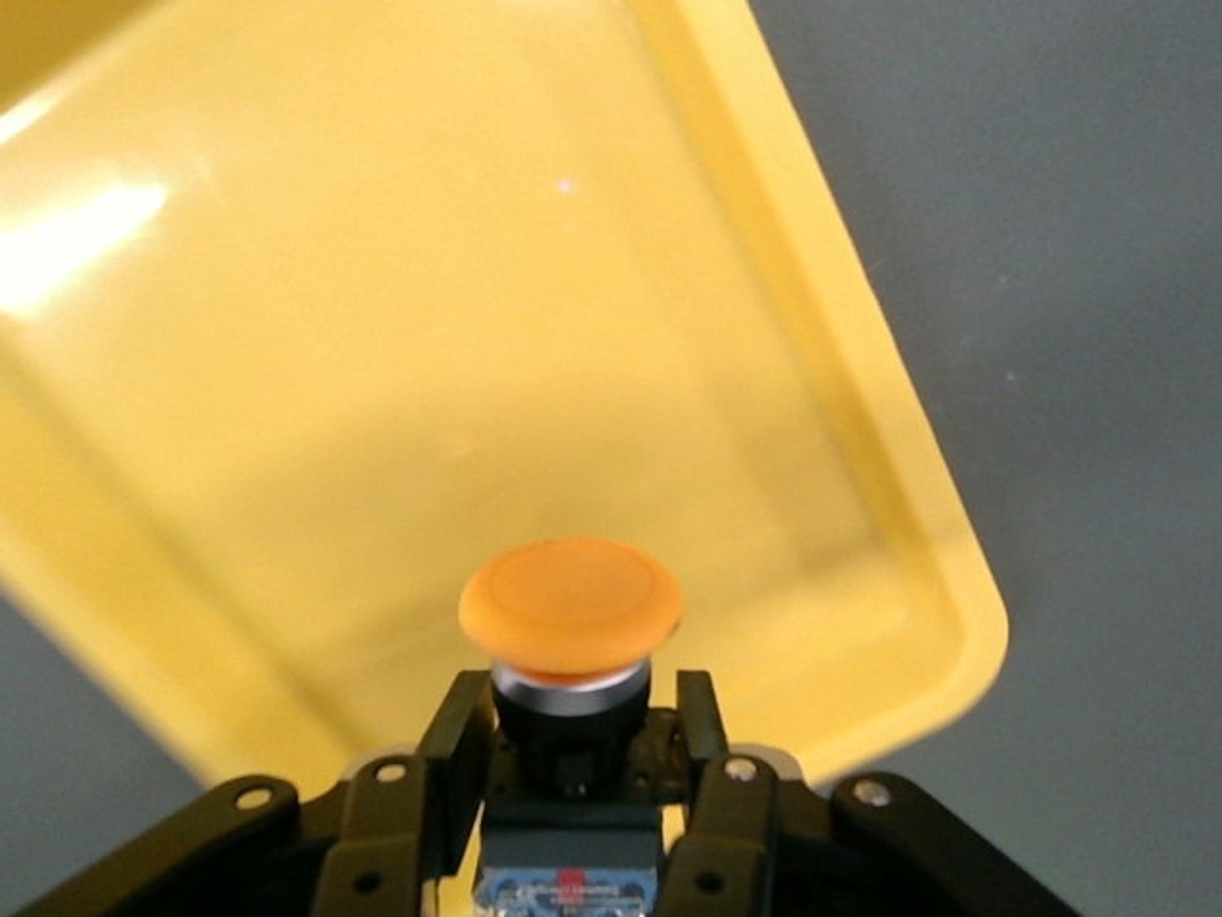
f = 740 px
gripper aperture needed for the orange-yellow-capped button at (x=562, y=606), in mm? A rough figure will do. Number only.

41

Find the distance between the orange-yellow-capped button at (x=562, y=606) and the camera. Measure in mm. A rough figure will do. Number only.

135

